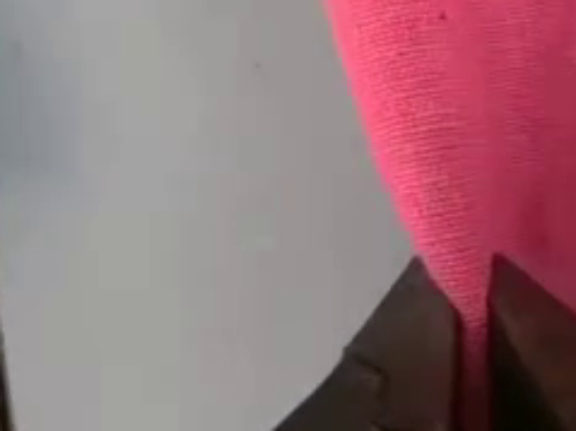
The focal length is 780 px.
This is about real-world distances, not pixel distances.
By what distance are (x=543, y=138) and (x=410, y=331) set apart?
45mm

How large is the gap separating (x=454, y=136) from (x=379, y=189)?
46 mm

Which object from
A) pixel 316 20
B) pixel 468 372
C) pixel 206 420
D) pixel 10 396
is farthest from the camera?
pixel 10 396

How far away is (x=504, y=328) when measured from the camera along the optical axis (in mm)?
82

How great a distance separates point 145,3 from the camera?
0.174 metres

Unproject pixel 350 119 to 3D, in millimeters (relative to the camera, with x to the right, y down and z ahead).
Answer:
(12, -18, 147)

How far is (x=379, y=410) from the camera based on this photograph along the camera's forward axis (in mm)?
65

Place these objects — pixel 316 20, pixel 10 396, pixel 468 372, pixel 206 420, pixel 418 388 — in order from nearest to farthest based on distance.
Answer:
pixel 418 388 < pixel 468 372 < pixel 316 20 < pixel 206 420 < pixel 10 396

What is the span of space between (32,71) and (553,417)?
0.172 meters

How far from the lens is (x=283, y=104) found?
15.6 cm

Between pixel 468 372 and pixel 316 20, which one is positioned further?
pixel 316 20

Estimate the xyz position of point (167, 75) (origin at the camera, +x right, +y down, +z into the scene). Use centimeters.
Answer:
(-2.6, -3.1, 17.5)

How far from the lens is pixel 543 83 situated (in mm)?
109

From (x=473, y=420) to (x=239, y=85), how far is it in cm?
9.3

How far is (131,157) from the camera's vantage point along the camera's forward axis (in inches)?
7.43

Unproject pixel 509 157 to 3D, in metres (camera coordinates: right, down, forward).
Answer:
(0.031, -0.008, 0.107)

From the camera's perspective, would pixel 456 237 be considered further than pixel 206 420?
No

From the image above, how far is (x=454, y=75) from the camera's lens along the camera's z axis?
0.102m

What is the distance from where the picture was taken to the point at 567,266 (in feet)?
0.370

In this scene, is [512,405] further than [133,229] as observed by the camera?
No

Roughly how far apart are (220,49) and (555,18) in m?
0.076

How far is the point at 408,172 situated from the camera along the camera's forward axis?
0.099 metres
